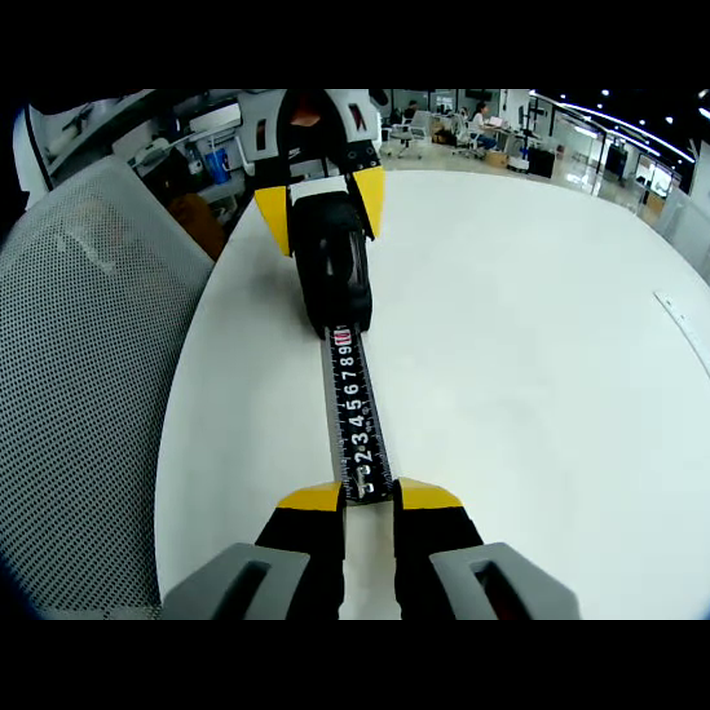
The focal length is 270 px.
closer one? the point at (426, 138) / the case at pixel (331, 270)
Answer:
The case at pixel (331, 270).
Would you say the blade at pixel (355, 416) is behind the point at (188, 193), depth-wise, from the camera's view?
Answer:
Nope.
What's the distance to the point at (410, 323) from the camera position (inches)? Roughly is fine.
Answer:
8 inches.
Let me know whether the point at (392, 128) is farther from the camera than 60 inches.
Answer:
Yep.
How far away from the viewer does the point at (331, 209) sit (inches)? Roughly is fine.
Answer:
6 inches.
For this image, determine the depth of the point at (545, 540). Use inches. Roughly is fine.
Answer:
4 inches.
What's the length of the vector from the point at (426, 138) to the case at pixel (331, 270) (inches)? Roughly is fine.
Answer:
204 inches.
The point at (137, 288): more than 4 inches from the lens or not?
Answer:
Yep.
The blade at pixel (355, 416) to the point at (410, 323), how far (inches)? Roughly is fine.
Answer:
3 inches.
